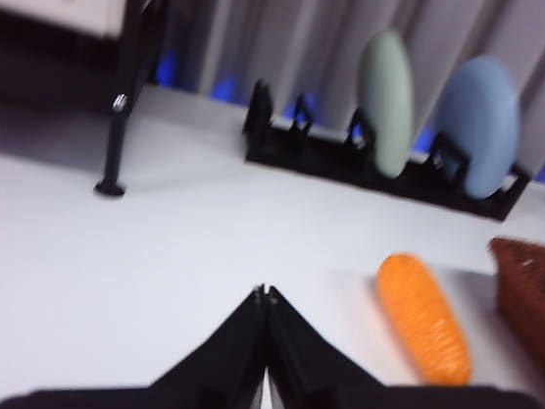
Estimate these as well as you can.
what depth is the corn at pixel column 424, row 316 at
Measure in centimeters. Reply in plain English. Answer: From the look of it, the corn at pixel column 424, row 316 is 34.7 cm from the camera.
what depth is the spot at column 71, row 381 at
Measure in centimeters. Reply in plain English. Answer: From the look of it, the spot at column 71, row 381 is 25.9 cm from the camera.
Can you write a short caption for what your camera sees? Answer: A black gripper points across a white tabletop with a bumpy orange item and a dark rack behind it.
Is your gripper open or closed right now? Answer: Closed, fingertips together
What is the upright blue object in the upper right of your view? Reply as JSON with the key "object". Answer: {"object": "plate"}
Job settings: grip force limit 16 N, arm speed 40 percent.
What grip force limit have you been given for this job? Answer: The grip force limit for this job is 16 N.
